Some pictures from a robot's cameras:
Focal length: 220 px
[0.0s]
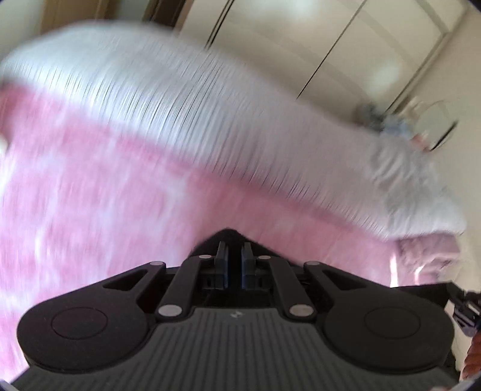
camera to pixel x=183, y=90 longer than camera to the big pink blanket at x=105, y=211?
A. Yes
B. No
A
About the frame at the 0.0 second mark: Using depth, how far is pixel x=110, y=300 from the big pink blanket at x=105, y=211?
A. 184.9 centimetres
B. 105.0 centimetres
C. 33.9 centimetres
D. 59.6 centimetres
C
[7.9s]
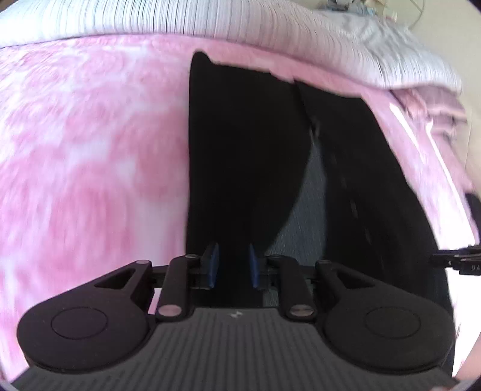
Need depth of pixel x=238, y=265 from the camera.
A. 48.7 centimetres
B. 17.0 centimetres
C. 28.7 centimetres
B
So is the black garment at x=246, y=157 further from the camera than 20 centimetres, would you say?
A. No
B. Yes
B
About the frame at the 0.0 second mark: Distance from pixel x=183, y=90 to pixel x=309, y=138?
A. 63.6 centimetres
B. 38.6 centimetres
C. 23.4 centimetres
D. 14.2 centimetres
B
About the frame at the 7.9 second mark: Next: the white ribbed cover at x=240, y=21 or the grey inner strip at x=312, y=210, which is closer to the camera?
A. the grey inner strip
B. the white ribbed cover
A
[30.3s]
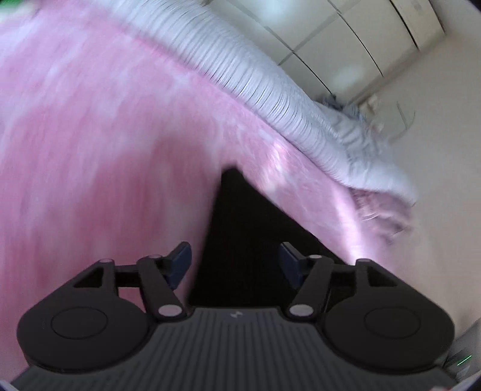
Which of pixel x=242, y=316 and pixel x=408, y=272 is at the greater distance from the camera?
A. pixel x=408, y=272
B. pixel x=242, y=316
A
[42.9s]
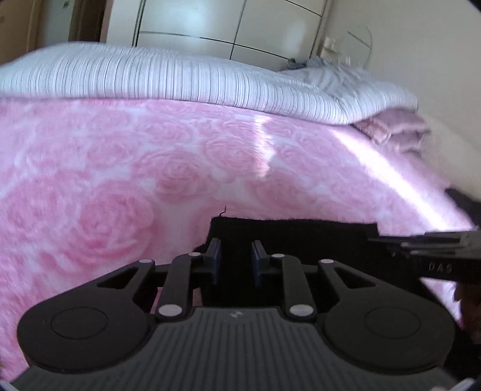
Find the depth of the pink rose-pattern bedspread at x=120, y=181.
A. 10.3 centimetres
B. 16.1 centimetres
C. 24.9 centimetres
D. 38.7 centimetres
C
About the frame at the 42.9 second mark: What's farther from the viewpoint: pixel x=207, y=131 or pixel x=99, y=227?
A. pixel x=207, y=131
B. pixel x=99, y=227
A
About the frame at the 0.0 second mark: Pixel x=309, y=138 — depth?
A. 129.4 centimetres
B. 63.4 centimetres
B
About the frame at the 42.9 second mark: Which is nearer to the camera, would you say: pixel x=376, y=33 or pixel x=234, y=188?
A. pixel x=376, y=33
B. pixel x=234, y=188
B
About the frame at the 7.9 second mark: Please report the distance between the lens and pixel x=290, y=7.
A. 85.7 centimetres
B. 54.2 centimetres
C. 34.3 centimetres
B
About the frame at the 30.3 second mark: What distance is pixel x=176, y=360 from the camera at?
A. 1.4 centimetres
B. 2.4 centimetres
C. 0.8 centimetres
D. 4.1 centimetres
D
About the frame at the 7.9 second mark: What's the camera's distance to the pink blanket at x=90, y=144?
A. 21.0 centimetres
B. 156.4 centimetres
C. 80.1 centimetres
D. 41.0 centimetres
A
